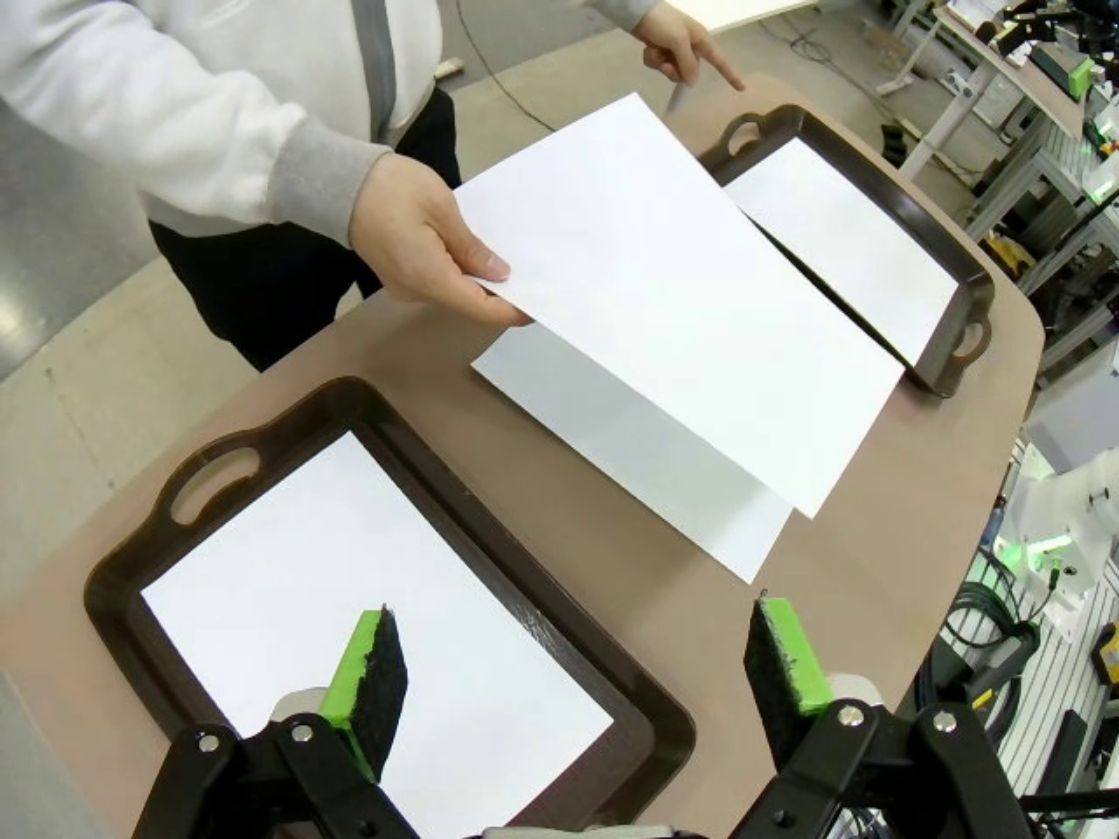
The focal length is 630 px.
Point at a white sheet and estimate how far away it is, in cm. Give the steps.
Location: (661, 464)
Endpoints: (500, 338), (770, 546)
Apparent size = sqrt((770 - 500)**2 + (546 - 338)**2) = 341 px
Actual size ~ 29.5 cm
Depth = focal length * actual size / apparent size = 630 * 29.5 / 341 = 54.5 cm
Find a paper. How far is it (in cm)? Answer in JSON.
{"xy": [257, 607], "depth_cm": 40.9}
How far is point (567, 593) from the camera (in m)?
0.442
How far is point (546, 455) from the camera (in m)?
0.509
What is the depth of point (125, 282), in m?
1.461
